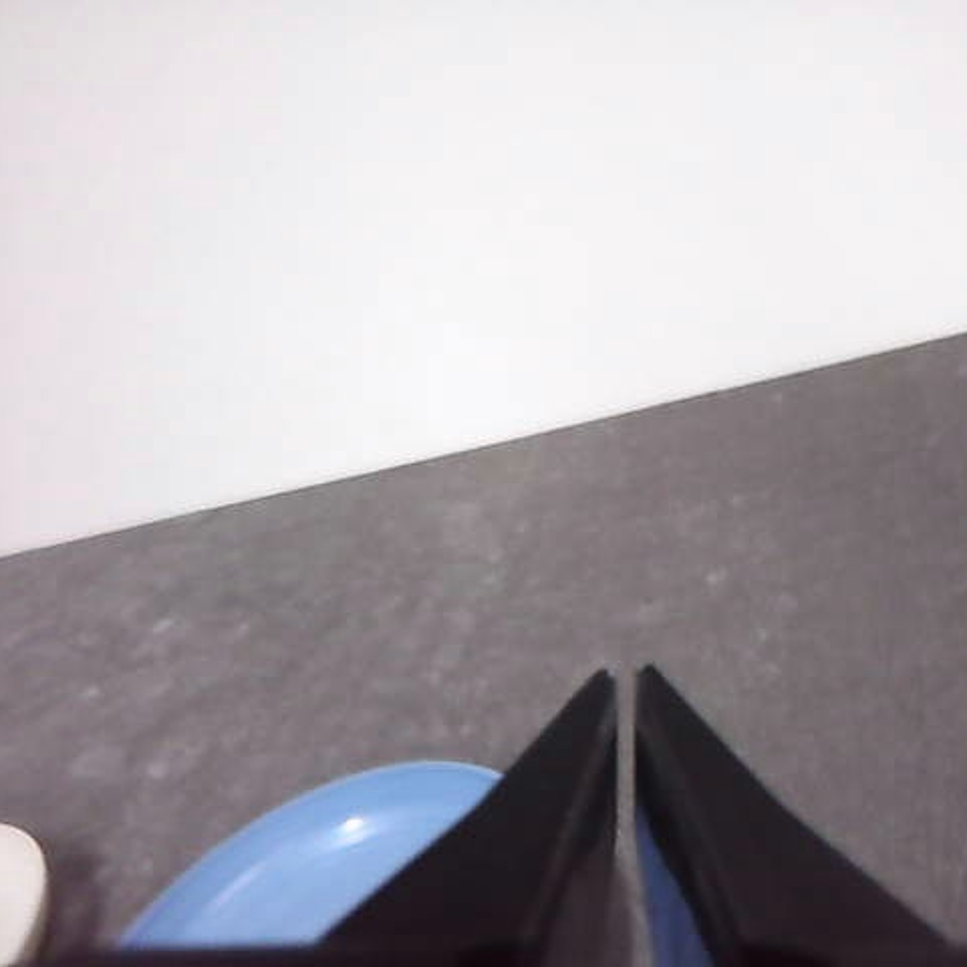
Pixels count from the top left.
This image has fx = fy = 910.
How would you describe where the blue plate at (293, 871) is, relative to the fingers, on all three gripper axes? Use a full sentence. The end effector reaches the blue plate with its fingertips after moving 5.6 in to the left, 9.0 in down and 8.0 in forward.
